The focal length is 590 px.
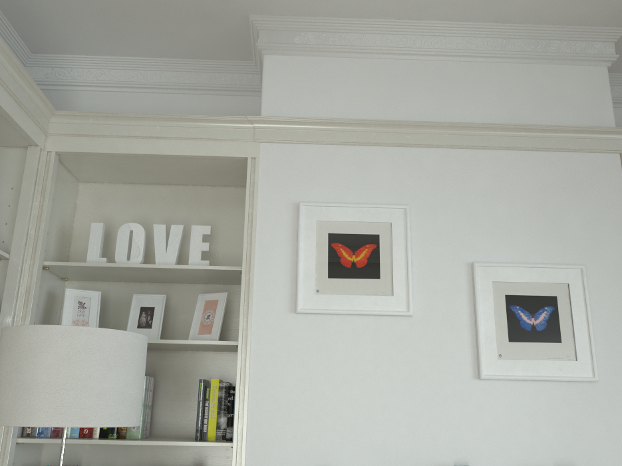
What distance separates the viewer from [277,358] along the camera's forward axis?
2.45 m

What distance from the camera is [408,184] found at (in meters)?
2.69

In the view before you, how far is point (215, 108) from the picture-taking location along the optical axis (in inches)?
126

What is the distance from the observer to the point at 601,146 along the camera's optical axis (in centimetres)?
276

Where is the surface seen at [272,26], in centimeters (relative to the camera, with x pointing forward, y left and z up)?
(285, 19, 100)

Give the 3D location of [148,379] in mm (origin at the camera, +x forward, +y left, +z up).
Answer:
(2584, 714, -646)

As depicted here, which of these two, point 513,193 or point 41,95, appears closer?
point 41,95

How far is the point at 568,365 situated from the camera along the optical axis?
2.47 meters

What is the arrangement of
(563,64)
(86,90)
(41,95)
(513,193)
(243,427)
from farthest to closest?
(86,90) → (563,64) → (513,193) → (41,95) → (243,427)

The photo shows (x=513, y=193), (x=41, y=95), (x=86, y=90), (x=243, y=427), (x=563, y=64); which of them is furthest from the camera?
(x=86, y=90)

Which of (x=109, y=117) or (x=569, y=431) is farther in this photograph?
(x=109, y=117)

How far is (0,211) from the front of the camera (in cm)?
255

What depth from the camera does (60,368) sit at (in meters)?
1.59

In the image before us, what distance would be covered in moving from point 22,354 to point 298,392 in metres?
1.14

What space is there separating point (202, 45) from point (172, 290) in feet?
4.20

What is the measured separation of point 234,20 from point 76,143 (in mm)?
957

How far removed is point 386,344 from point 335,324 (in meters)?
0.23

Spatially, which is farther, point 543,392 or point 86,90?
point 86,90

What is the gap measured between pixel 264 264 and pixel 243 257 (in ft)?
0.31

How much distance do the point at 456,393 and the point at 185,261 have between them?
1.42 metres

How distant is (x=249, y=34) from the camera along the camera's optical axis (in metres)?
2.98

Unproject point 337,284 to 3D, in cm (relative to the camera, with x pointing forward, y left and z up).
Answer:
(253, -11, -22)

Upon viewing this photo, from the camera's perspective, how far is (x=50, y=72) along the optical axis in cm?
320
